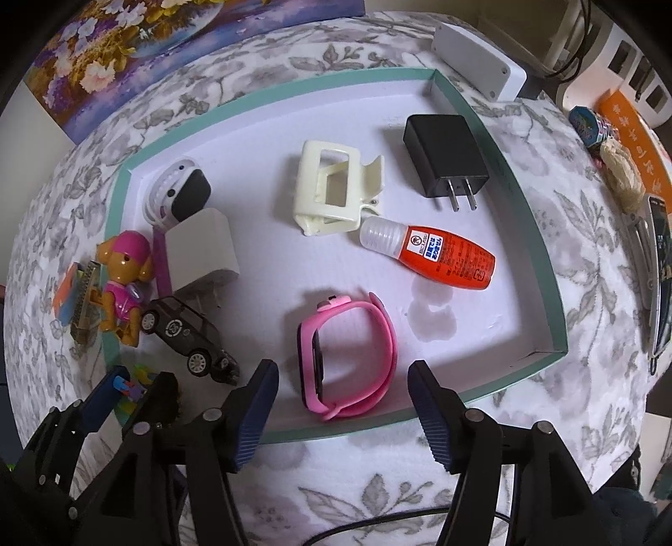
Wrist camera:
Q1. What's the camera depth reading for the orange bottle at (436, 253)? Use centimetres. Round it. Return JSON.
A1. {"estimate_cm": 12}

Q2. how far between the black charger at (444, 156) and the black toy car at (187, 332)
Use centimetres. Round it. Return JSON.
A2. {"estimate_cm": 17}

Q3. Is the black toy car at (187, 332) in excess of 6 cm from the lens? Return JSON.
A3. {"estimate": true}

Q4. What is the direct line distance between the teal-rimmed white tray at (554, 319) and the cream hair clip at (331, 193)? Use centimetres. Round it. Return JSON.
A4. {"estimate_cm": 15}

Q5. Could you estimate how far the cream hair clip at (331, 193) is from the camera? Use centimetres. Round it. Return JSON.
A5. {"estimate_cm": 14}

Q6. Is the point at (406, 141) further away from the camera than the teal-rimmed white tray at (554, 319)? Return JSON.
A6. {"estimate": true}

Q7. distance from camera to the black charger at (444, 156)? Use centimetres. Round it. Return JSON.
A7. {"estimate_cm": 13}

